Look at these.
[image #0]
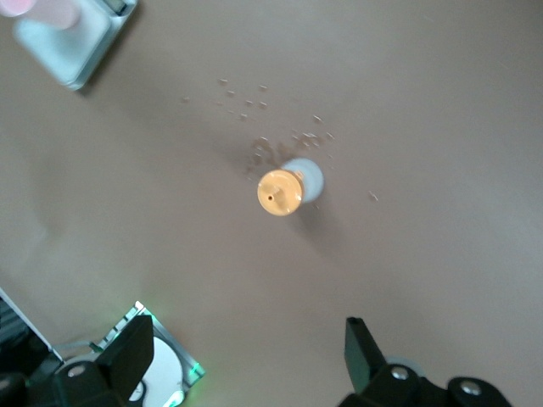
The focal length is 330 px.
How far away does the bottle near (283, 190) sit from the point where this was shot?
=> 375 mm.
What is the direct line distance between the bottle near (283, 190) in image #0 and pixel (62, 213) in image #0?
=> 529 mm.
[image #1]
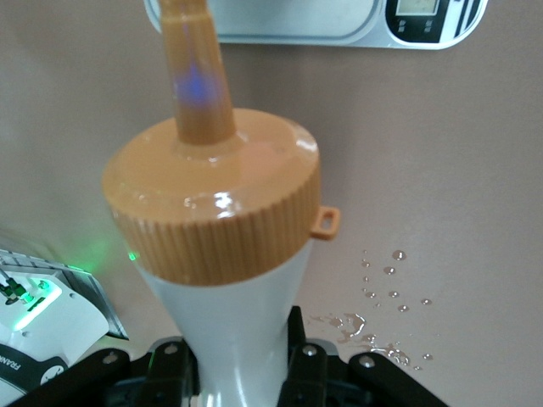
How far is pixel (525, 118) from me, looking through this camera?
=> 220 mm.
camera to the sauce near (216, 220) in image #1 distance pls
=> 64 mm.
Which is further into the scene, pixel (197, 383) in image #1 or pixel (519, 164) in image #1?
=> Pixel (519, 164) in image #1.
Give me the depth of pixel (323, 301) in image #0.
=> 556 mm.
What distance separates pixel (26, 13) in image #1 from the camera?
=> 279 mm.
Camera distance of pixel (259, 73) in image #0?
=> 520 mm.
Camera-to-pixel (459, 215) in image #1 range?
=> 275 mm.
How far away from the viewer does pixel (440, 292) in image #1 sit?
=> 332 mm.
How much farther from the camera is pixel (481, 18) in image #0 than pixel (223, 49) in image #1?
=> 185 mm.
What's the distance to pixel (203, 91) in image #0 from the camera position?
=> 547 mm.
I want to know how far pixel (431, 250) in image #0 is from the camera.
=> 499 mm.
